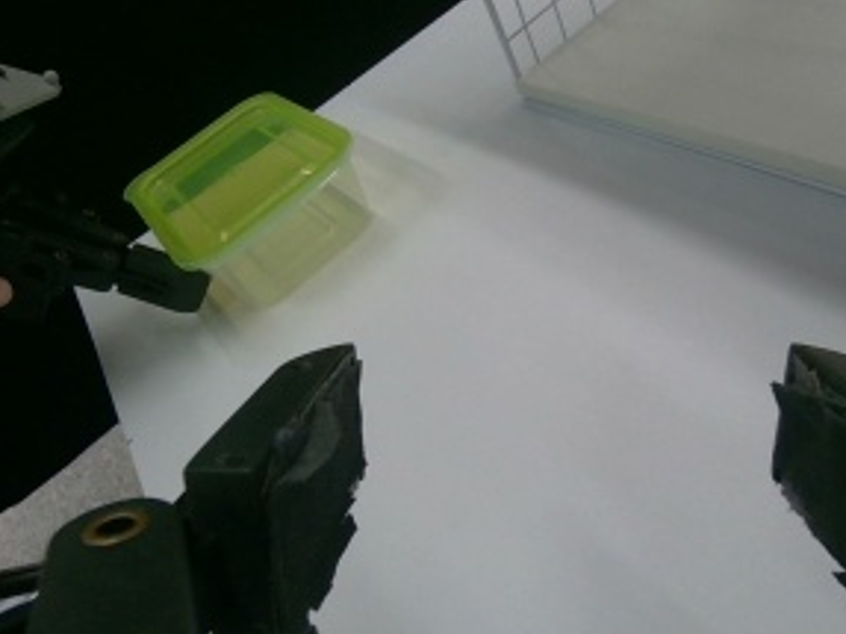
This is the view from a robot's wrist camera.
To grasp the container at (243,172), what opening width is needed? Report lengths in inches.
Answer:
4.3
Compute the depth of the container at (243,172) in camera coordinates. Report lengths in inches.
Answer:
15.1
